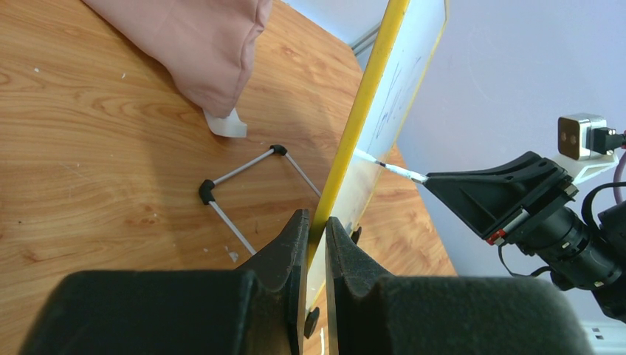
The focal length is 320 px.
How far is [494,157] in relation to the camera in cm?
77.5

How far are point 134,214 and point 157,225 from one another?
0.019 meters

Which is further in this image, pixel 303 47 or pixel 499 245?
pixel 303 47

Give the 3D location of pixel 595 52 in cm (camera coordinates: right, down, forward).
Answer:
(59.0, -27.4, 67.1)

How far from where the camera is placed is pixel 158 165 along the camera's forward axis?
27.8cm

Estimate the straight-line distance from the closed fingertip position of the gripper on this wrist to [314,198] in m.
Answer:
0.291

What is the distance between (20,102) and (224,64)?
160mm

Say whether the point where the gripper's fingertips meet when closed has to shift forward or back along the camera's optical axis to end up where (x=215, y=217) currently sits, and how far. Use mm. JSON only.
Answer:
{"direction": "forward", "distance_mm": 151}

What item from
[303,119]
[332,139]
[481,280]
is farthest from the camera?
[332,139]

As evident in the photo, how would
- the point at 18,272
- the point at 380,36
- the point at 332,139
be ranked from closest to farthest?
1. the point at 380,36
2. the point at 18,272
3. the point at 332,139

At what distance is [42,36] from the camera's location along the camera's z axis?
24.9cm

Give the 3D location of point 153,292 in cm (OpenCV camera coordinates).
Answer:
(-1.7, 1.2, 3.3)

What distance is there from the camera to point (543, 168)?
302 mm

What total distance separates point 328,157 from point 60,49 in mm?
357

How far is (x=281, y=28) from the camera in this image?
598 millimetres

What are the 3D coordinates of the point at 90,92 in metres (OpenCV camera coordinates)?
(-0.188, -0.073, 0.260)

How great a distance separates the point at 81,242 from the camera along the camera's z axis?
209 millimetres

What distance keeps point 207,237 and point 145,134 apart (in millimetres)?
107

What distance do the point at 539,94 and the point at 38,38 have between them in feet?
2.866

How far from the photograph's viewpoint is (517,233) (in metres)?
0.314

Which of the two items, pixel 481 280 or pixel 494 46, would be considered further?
pixel 494 46

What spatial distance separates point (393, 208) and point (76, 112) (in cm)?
53.4

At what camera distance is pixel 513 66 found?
0.751 metres

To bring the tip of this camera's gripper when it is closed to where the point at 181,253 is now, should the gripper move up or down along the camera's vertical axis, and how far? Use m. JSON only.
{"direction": "down", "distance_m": 0.041}

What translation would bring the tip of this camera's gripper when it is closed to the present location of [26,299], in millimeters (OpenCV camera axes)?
(-163, 48, 28)

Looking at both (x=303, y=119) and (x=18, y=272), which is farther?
(x=303, y=119)

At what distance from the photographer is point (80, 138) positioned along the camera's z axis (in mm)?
237
